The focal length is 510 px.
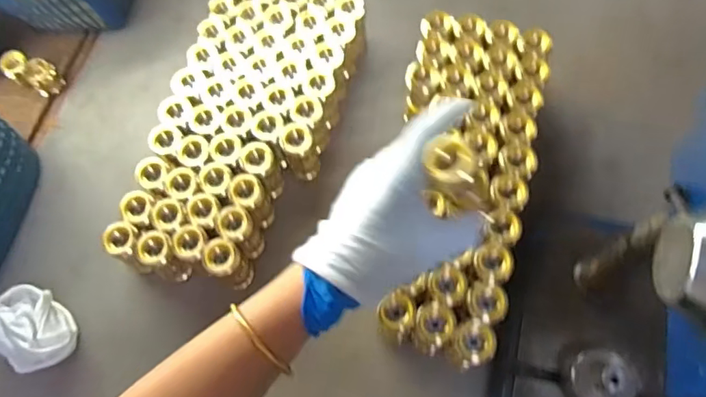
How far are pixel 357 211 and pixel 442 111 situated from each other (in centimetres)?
8.8

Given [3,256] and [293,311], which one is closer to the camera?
[293,311]

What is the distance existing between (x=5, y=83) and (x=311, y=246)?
474 mm

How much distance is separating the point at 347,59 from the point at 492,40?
0.165 meters

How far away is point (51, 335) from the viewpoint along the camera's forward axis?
0.458 metres

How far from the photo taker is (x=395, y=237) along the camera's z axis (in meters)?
0.326

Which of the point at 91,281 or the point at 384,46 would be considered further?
the point at 384,46

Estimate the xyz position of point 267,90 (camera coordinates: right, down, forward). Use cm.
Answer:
(-8.6, -10.9, 51.5)

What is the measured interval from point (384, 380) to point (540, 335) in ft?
0.458

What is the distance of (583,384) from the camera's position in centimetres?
38.0

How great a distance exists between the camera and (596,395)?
376 mm

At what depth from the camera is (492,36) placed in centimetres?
50.1

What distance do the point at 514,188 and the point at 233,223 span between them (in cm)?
24.9

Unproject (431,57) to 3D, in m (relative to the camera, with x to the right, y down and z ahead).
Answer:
(0.076, -0.137, 0.500)

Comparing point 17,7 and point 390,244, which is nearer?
point 390,244

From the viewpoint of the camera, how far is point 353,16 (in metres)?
0.546

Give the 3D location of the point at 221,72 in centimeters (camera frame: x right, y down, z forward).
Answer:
(-13.5, -13.0, 52.6)

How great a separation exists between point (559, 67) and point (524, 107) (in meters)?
0.137

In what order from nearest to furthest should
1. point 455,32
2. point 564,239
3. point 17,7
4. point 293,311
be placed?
point 293,311 < point 564,239 < point 455,32 < point 17,7

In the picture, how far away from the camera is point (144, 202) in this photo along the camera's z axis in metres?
0.476

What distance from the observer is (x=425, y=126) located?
336 mm

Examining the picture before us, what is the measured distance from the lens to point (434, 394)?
0.448 meters

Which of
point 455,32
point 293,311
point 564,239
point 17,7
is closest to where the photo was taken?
point 293,311
